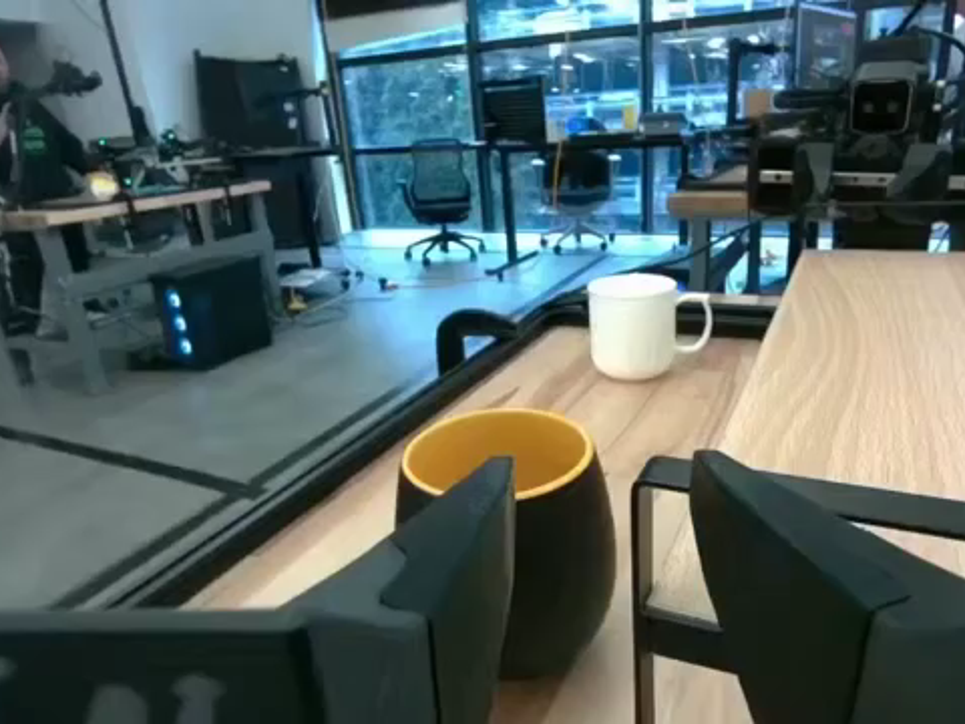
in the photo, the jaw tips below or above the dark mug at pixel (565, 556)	above
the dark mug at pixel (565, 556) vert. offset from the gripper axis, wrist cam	down by 11.3cm
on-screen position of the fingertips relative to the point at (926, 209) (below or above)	below
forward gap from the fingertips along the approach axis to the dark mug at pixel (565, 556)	13.6cm
